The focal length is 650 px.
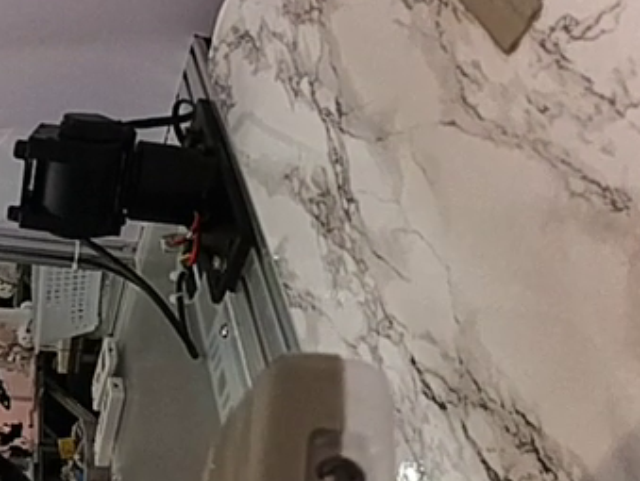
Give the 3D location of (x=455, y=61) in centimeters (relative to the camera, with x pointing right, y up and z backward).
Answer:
(5.4, 7.0, -24.7)

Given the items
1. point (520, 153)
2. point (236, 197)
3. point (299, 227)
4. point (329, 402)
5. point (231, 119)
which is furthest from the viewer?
point (231, 119)

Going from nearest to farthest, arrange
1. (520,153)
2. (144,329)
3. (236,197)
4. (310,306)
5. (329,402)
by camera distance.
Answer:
(329,402), (520,153), (310,306), (236,197), (144,329)

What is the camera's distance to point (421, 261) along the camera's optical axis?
0.255m

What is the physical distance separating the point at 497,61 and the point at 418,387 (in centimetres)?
12.5

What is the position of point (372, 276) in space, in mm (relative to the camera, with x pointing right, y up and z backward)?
(23, -16, -285)

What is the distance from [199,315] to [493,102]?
0.340m

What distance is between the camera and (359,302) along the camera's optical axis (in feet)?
0.961

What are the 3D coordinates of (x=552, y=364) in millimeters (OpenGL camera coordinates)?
(71, -37, -186)

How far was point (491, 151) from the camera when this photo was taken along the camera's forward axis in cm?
22.3

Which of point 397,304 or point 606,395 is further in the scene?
point 397,304

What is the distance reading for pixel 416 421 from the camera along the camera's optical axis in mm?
244

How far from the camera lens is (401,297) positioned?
10.43 inches

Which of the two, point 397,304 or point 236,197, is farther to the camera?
point 236,197

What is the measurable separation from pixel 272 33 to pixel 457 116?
0.234 metres

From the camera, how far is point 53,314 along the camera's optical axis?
100.6 centimetres

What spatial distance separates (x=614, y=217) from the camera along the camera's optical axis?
172mm

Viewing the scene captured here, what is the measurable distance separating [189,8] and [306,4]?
256 millimetres

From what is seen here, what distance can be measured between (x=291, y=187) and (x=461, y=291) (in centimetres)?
16.9

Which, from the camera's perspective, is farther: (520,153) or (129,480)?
(129,480)

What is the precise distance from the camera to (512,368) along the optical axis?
20.1 cm

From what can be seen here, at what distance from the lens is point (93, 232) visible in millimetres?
447
